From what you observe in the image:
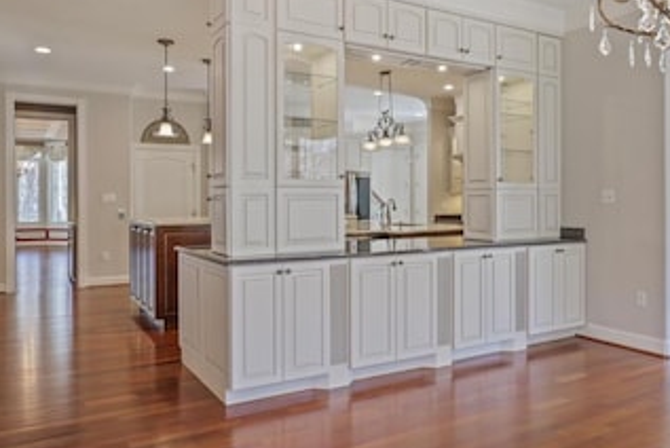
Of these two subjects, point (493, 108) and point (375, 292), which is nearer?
point (375, 292)

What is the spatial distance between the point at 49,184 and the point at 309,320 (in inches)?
584

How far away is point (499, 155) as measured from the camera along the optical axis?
4.77m

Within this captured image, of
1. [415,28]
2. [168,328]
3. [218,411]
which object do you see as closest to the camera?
[218,411]

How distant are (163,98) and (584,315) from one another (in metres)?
6.68

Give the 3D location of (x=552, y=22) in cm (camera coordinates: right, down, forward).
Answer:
(193, -179, 495)

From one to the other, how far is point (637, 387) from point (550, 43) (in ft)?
9.64

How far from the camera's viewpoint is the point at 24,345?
5010 millimetres

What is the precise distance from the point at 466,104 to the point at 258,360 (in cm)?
279

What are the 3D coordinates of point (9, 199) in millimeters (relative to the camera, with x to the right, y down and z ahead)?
(-4298, -347, 7840)

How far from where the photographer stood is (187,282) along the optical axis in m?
4.27

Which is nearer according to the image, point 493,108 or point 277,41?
point 277,41

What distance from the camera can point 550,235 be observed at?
5095 mm

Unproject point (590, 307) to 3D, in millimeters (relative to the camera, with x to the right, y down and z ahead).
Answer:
(2268, 725, 5085)

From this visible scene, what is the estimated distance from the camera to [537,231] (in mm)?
5016

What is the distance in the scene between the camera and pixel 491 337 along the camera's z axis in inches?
179

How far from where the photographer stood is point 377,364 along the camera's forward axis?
4.02 meters

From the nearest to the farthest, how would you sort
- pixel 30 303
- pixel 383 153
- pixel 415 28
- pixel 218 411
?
pixel 218 411 < pixel 415 28 < pixel 30 303 < pixel 383 153

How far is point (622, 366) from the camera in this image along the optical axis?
167 inches

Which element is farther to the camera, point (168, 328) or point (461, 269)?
point (168, 328)

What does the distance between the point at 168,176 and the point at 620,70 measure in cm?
656

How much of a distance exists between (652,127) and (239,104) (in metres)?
3.25

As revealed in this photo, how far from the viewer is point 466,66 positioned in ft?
14.9
